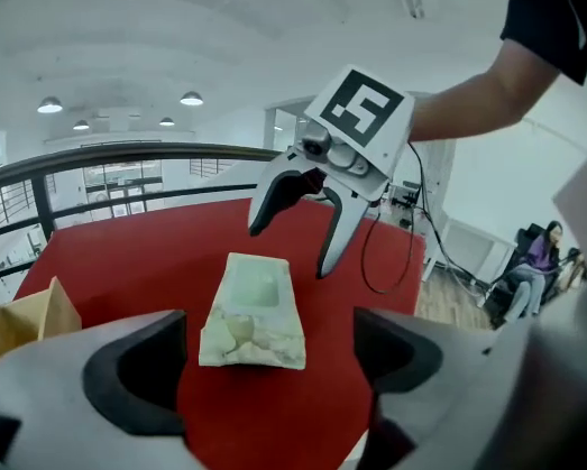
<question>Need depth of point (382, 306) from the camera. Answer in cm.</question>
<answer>29.3 cm.</answer>
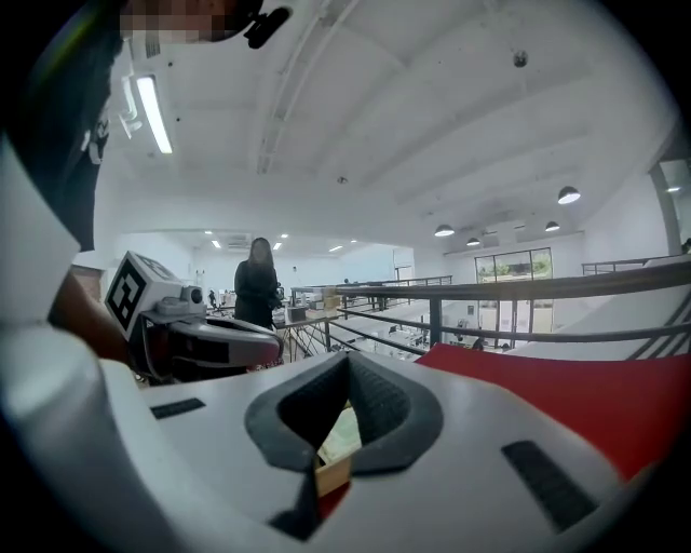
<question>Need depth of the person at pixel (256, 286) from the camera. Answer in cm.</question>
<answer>143.0 cm.</answer>
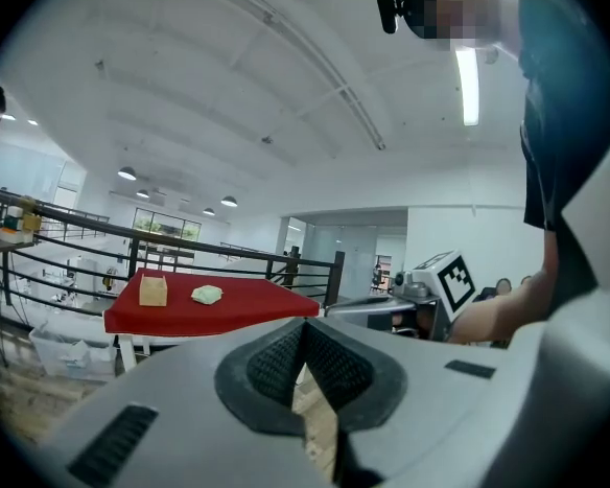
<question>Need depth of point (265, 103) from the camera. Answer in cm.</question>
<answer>234.2 cm.</answer>
